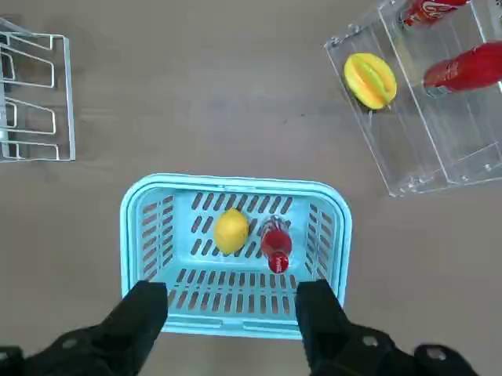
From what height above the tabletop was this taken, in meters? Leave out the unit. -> 0.586
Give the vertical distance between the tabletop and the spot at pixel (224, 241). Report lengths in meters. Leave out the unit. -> 0.057
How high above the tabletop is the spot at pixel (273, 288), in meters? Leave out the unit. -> 0.076
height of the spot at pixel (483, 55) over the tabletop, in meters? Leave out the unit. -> 0.203
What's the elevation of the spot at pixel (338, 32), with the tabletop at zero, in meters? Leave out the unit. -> 0.000
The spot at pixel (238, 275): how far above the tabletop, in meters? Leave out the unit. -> 0.035
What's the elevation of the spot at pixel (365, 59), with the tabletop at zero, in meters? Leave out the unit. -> 0.056
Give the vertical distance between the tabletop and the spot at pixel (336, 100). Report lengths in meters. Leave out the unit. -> 0.000
